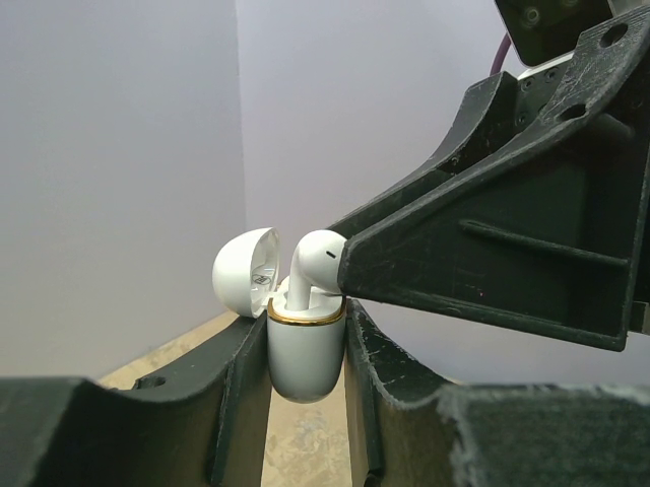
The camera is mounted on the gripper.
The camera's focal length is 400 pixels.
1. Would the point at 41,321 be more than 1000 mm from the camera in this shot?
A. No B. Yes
A
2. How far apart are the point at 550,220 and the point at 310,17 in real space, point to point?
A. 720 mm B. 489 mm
A
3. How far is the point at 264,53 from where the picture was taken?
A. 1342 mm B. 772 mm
B
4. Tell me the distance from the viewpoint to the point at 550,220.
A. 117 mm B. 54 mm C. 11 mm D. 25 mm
A
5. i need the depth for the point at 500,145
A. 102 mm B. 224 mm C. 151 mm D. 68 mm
C
